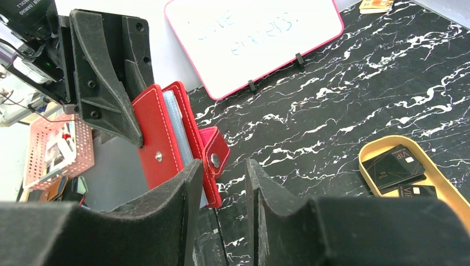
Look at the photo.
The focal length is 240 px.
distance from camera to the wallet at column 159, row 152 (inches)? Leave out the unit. 7.3
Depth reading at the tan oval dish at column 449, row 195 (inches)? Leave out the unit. 15.0
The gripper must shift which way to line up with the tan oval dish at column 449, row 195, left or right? right
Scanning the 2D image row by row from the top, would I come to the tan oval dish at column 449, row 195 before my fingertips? no
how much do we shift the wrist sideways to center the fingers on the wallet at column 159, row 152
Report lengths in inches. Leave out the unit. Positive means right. -2.0
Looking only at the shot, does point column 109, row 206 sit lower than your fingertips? yes
